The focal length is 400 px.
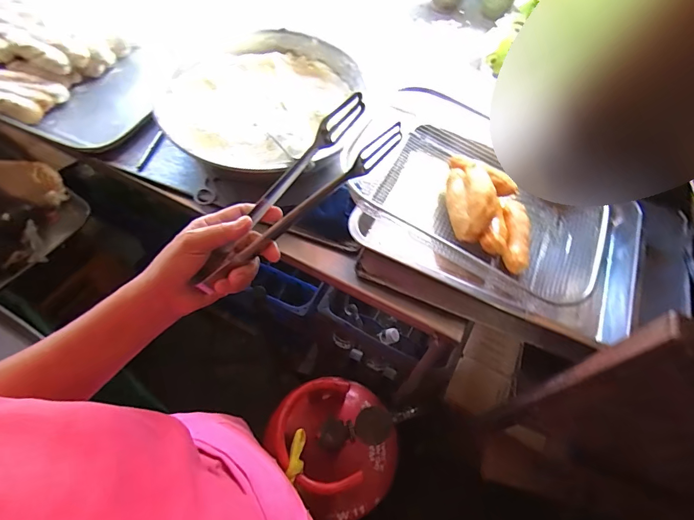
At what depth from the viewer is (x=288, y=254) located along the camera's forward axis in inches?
23.10

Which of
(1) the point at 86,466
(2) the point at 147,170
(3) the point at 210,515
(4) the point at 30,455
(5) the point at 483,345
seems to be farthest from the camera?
(5) the point at 483,345

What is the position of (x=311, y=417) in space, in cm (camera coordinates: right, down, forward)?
(-7.3, 32.8, 84.1)

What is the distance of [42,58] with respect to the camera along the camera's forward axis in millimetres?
626

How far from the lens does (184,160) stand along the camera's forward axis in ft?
2.08

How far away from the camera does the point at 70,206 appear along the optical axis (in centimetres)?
81.4

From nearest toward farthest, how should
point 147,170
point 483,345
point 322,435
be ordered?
point 147,170
point 322,435
point 483,345

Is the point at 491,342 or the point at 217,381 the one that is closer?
the point at 491,342

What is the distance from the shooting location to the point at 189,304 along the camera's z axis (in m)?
0.36

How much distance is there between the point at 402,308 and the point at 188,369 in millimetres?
824

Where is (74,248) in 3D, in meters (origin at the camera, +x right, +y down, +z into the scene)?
(-0.641, -0.027, 0.954)

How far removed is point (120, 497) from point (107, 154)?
526 mm

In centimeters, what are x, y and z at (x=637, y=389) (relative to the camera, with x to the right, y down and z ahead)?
(27.5, 12.3, 38.3)

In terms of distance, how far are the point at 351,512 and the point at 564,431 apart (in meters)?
0.49

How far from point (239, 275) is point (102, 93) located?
55.2 centimetres

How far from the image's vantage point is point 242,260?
0.37 meters

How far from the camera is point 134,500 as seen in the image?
0.806 feet

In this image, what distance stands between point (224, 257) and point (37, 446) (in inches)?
7.66

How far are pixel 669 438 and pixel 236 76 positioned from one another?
29.53 inches

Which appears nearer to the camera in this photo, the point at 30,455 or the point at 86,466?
the point at 30,455

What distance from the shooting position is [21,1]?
659mm

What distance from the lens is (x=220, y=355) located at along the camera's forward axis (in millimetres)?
1186

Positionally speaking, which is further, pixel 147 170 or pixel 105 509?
pixel 147 170
